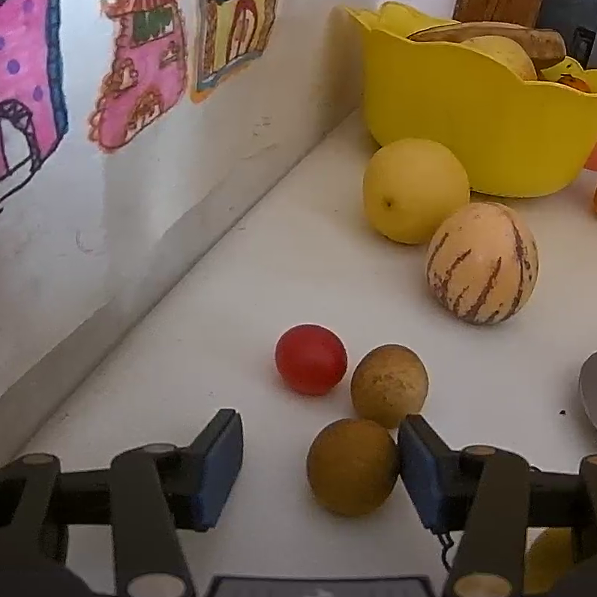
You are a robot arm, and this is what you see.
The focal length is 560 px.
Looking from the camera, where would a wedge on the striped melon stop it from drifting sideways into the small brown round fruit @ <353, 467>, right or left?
Left.
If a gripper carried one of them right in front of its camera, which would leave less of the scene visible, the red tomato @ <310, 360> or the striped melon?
The striped melon.
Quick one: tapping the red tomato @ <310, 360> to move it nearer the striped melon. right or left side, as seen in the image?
Left.
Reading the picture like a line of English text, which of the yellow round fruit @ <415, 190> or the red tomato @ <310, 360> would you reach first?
The red tomato.
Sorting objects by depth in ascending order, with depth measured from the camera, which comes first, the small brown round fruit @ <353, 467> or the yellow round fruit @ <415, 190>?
The small brown round fruit.
